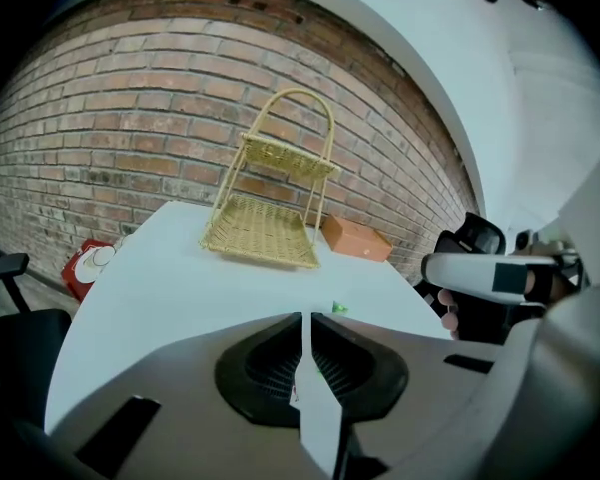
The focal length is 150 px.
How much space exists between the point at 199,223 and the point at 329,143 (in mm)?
351

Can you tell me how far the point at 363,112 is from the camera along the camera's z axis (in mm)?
378

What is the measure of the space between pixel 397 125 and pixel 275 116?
0.453 meters

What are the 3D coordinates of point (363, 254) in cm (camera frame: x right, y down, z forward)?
(21.8, 5.0, 48.8)

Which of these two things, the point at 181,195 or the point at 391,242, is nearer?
the point at 181,195

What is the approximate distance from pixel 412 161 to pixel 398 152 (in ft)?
0.354

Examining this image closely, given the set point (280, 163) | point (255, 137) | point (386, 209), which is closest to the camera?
point (255, 137)

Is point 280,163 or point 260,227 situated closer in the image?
point 280,163

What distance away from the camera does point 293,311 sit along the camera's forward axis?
0.235 metres

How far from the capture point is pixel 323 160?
0.678 feet

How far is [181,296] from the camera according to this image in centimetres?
18.0

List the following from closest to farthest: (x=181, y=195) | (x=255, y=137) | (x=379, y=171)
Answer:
1. (x=255, y=137)
2. (x=181, y=195)
3. (x=379, y=171)

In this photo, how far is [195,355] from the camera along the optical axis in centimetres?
4.4

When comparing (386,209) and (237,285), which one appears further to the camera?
(386,209)

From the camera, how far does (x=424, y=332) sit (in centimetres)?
27.2

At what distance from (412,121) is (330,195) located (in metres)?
0.476

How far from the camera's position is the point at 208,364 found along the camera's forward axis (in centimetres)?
4.0

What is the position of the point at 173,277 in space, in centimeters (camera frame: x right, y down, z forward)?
(-20.3, 5.9, 19.8)

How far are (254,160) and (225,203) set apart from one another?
17.6cm

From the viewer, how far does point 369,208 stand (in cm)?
60.1

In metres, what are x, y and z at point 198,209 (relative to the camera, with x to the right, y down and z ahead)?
(-0.296, -0.088, 0.390)

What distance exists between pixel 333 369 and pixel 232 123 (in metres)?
0.499

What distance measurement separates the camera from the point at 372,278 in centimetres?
40.9
